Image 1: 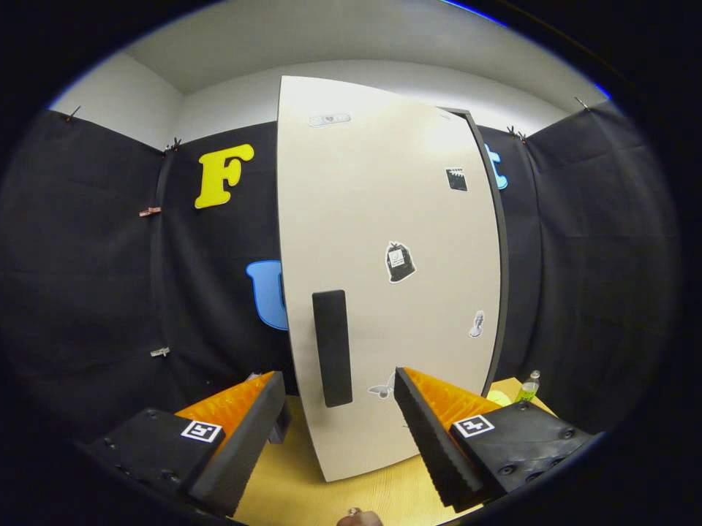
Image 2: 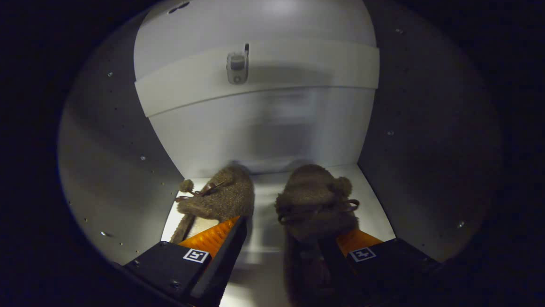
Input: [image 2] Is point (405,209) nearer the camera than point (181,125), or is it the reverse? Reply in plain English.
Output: Closer: point (405,209)
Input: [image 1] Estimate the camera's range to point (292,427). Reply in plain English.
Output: That's 59.2 centimetres.
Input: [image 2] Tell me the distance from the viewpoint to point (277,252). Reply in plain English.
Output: It's about 15.2 centimetres away.
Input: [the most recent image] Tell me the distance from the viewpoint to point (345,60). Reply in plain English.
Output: Estimated at 13.6 centimetres.
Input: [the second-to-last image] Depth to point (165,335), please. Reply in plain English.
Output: Maybe 79.3 centimetres.
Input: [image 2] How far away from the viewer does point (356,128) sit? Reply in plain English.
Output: It's 20.3 centimetres away.
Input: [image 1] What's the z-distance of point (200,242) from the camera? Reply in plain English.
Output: 86.9 centimetres from the camera.
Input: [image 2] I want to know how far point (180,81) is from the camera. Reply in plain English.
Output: 15.5 centimetres or so.
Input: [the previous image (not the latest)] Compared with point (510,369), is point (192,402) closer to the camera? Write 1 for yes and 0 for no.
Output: 1
